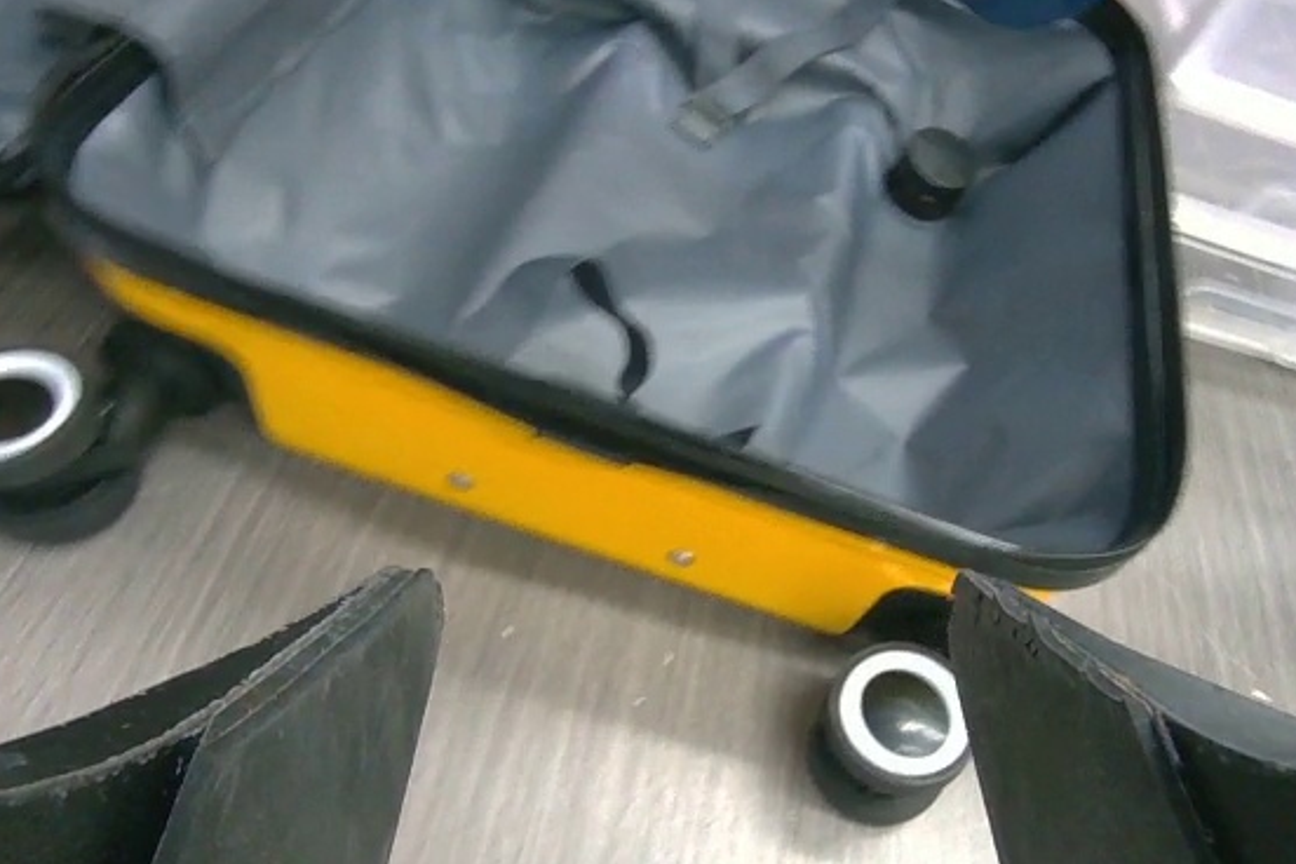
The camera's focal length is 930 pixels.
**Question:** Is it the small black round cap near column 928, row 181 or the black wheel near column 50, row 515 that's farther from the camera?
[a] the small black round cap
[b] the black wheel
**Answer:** [a]

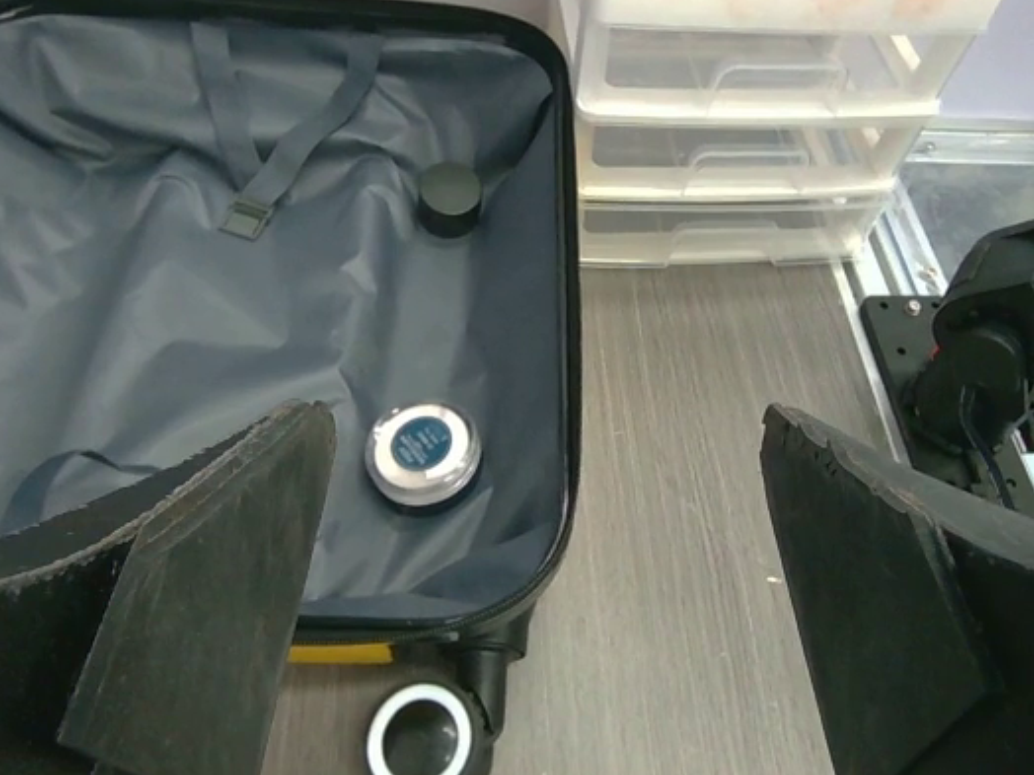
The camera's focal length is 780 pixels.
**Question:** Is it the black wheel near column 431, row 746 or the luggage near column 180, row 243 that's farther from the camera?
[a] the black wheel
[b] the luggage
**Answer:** [b]

